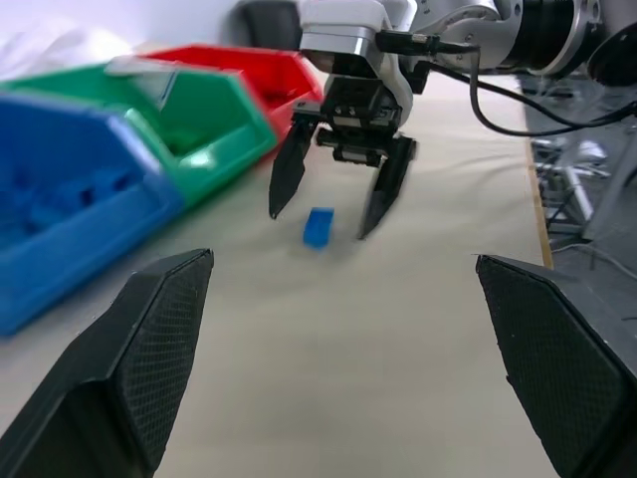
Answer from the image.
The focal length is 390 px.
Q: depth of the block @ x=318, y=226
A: Roughly 0.240 meters from the viewpoint.
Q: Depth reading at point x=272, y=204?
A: Depth: 0.264 meters.
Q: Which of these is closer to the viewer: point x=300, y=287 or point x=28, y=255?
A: I'd say point x=28, y=255.
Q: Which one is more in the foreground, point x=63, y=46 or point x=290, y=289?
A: Closer: point x=290, y=289
